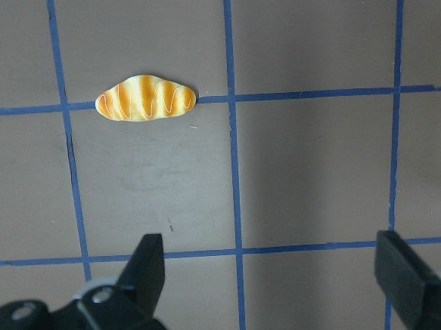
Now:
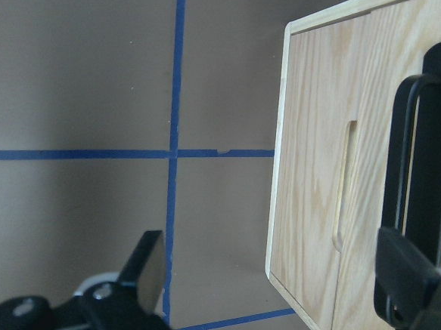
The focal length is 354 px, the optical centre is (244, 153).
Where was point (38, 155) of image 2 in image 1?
[301, 96]
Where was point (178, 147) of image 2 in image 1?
[401, 84]
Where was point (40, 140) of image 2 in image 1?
[302, 85]
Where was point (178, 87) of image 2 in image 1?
[401, 34]
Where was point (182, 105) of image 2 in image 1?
[404, 49]
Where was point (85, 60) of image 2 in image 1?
[332, 21]
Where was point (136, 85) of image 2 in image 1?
[368, 36]
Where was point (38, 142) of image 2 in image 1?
[301, 86]
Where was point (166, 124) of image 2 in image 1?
[391, 66]
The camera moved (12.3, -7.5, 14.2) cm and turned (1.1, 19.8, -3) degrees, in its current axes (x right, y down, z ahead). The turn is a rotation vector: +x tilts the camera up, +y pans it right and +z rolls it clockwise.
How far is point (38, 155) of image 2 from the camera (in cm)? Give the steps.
In image 1: (301, 96)
Lens distortion: small
With the camera's turn undone = (301, 96) rotated by (-1.1, -19.8, 3) degrees = (180, 103)
Shift in x = 180 - 38 = 142 px
Pixels from centre = 180 - 244 = -64 px
Depth = (focal length * move right - pixels from centre * move ahead) / shift = (354 * 12.3 - (-64) * 14.2) / 142 = (4354.2 - (-908.8)) / 142 = 5263 / 142 = 37.1 cm
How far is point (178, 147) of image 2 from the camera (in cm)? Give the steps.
In image 1: (401, 84)
Lens distortion: small
With the camera's turn undone = (401, 84) rotated by (-1.1, -19.8, 3) degrees = (272, 101)
Shift in x = 272 - 178 = 94 px
Pixels from centre = 272 - 244 = 28 px
Depth = (focal length * move right - pixels from centre * move ahead) / shift = (354 * 12.3 - 28 * 14.2) / 94 = (4354.2 - 397.6) / 94 = 3956.6 / 94 = 42.1 cm
